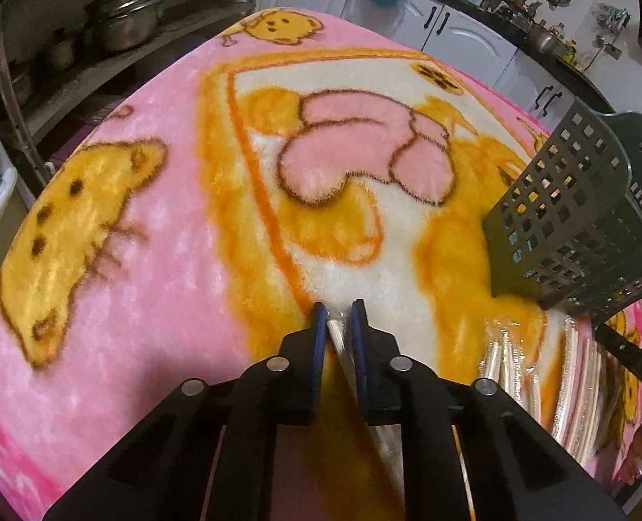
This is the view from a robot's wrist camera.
Is the surface at (402,247) nearer the camera than the surface at (283,127), or is it the reverse?
=> The surface at (402,247).
Guess how far the surface at (475,282) is from the lens.
=> 154 mm.
Distance from camera: which is greater, the surface at (256,88) or the surface at (483,360)?
=> The surface at (256,88).
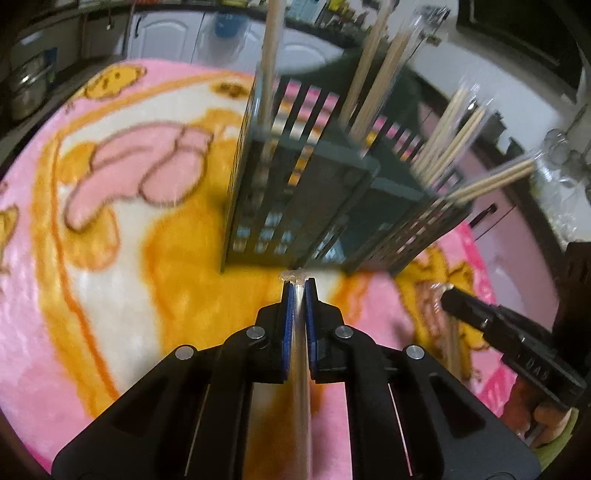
Is the surface at (446,277) nearer the camera than the surface at (365,365), or is it the reverse?
=> The surface at (365,365).
Guess how far the surface at (396,359) is from the lens.
=> 67 mm.
Distance from camera: which is greater, the surface at (148,72) or the surface at (132,171)?
=> The surface at (148,72).
